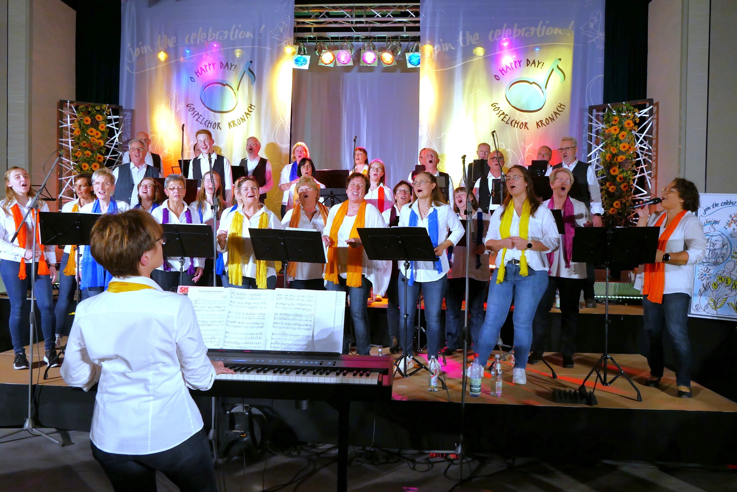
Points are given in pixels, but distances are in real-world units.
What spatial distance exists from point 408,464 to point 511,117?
571 cm

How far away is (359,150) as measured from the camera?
6434 millimetres

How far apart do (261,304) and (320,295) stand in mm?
327

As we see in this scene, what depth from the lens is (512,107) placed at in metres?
7.88

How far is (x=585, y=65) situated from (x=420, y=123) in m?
2.45

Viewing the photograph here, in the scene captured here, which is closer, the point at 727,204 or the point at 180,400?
the point at 180,400

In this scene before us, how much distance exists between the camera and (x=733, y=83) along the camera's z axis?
5758mm

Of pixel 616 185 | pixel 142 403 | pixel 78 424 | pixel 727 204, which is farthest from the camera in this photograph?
pixel 616 185

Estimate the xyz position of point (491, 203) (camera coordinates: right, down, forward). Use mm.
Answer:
(1360, -472, 6039)

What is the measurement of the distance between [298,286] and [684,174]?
14.5ft

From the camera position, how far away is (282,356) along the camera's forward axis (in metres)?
2.82

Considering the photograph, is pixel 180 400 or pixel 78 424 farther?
pixel 78 424

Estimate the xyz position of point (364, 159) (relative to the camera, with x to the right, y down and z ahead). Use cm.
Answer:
(-4, -101, 639)

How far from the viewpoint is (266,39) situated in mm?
8203

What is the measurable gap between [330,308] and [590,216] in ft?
10.3

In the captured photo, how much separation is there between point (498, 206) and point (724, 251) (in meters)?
1.97

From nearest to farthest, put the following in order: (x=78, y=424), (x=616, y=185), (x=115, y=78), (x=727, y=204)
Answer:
(x=78, y=424) < (x=727, y=204) < (x=616, y=185) < (x=115, y=78)

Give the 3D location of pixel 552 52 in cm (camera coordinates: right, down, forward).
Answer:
(262, -276, 777)

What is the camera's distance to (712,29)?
5.89 meters

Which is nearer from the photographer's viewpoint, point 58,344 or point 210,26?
point 58,344

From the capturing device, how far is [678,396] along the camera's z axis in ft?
12.8

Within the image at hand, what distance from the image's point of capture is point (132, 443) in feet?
5.45

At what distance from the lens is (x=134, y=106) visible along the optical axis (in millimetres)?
8344
